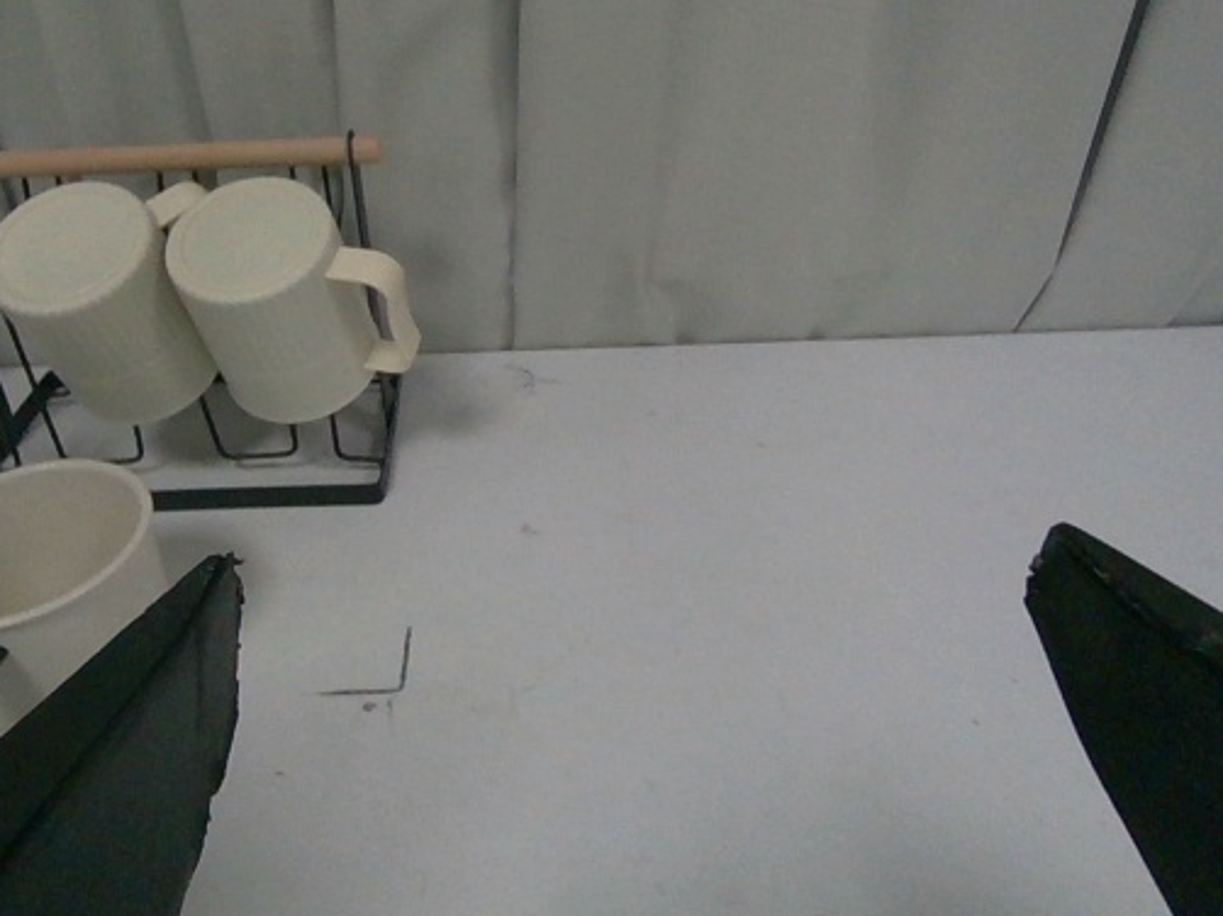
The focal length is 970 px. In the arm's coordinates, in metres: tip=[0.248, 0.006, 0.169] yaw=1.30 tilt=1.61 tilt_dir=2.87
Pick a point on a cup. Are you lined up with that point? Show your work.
Cup: at (15, 561)
Going straight down, the gripper lands: below the image
Gap right in the image ≈ -0.223 m
Gap up in the image ≈ 0.235 m
Image right, in the arm's axes = (cos(yaw), sin(yaw)) = (cos(1.30), sin(1.30)) = (0.267, 0.964)
Image up, in the arm's axes = (-sin(yaw), cos(yaw)) = (-0.964, 0.267)
Move = gap right × image right + gap up × image up = -0.223 × (0.267, 0.964) + 0.235 × (-0.964, 0.267) = (-0.286, -0.152) m
Goal = tip + move = (0.248, 0.006) + (-0.286, -0.152) = (-0.038, -0.146) m
Length of the move = √((-0.286)² + (-0.152)²) = 0.324 m
Lined up (within 0.02 m)? 0.324 ≥ 0.02, so no
